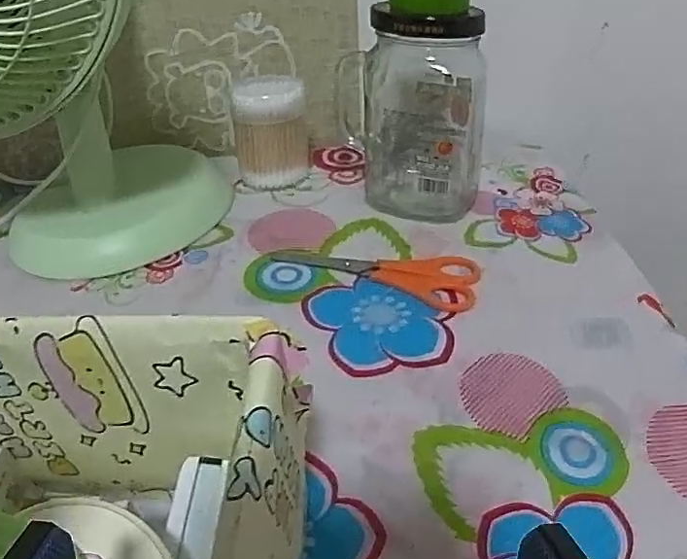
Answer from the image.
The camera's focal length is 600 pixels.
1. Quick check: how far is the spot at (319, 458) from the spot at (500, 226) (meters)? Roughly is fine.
0.22
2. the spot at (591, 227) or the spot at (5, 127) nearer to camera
spot at (5, 127)
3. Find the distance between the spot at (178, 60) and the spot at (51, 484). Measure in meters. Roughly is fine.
0.37
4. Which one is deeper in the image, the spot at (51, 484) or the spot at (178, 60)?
spot at (178, 60)
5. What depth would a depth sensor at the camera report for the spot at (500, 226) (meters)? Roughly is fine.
0.40
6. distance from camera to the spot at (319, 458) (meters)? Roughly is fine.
0.24
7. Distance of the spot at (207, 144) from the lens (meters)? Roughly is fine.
0.51
